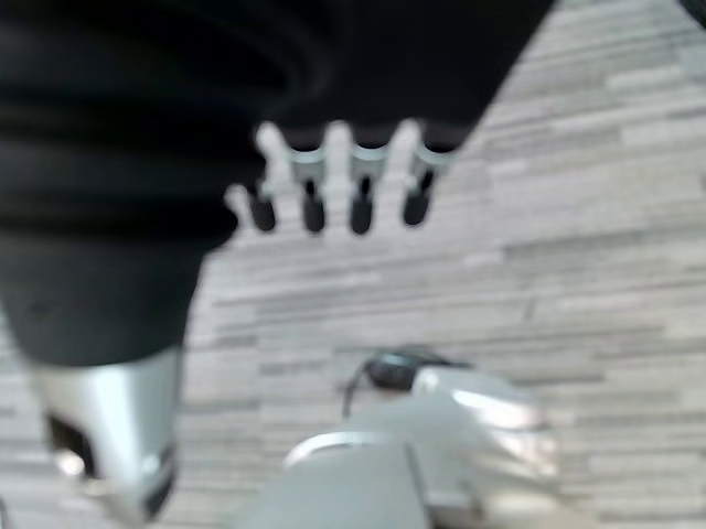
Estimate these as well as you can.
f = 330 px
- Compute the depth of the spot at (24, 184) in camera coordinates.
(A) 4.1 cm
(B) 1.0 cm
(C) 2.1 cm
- (A) 4.1 cm
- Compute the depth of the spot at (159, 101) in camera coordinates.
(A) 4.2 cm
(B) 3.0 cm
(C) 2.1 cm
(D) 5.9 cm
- (A) 4.2 cm
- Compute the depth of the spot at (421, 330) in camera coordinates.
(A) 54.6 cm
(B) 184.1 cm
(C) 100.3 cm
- (A) 54.6 cm
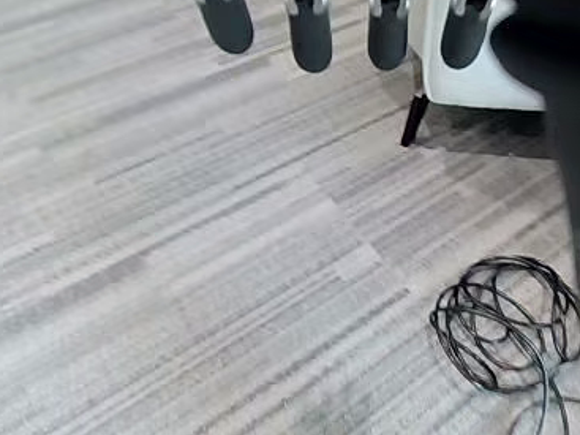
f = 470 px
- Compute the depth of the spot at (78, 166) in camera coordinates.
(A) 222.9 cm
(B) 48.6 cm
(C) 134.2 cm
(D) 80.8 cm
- (D) 80.8 cm
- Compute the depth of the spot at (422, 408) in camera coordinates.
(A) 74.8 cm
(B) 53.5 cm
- (B) 53.5 cm
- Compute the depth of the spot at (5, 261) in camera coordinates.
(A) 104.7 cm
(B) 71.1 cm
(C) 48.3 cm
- (B) 71.1 cm
